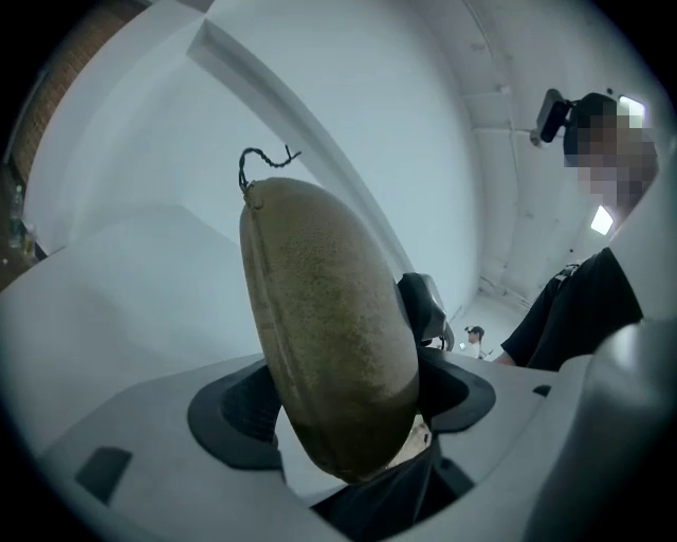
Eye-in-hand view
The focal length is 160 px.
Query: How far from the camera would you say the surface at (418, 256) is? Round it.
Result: 138 cm
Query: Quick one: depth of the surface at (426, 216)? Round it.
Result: 121 cm
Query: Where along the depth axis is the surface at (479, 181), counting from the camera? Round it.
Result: 146 cm
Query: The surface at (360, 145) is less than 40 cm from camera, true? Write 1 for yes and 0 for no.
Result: 0
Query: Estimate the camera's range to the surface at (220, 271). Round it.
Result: 78 cm
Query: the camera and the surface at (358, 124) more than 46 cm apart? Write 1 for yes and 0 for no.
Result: 1
